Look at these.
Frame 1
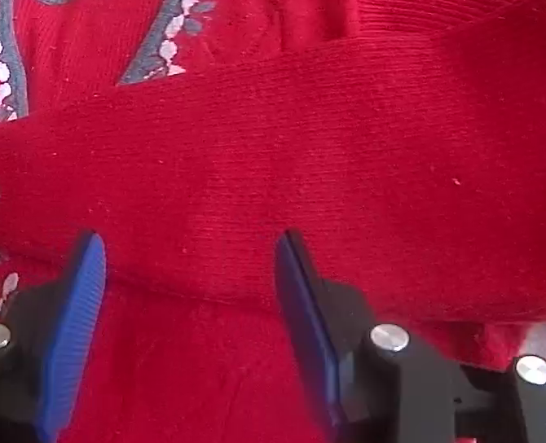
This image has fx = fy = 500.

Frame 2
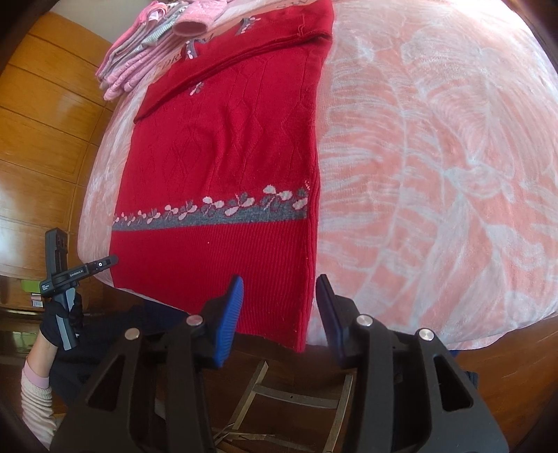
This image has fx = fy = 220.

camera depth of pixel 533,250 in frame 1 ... 0.142 m
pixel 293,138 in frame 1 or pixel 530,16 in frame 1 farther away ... pixel 293,138 in frame 1
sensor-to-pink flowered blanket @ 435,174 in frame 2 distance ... 0.137 m
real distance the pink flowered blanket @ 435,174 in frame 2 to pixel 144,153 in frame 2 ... 0.434 m
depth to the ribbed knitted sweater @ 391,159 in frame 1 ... 0.174 m
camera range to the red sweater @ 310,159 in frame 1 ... 0.189 m
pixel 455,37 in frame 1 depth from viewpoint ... 0.171 m
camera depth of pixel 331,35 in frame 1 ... 0.201 m
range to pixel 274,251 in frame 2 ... 0.180 m
